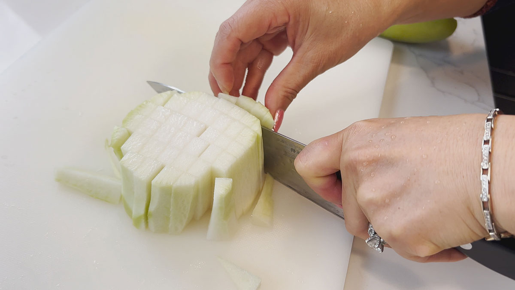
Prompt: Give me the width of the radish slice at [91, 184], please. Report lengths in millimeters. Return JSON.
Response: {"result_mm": 14}

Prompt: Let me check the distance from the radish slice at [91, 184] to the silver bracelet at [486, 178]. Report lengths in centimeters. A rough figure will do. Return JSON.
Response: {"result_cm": 22}

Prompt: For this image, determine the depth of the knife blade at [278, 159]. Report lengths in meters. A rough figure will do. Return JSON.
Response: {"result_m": 0.31}

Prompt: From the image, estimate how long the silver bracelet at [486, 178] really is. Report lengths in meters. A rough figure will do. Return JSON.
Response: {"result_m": 0.05}

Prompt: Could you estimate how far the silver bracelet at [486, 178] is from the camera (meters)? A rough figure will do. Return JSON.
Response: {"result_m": 0.21}

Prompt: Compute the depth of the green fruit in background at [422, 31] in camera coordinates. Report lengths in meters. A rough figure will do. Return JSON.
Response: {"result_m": 0.40}

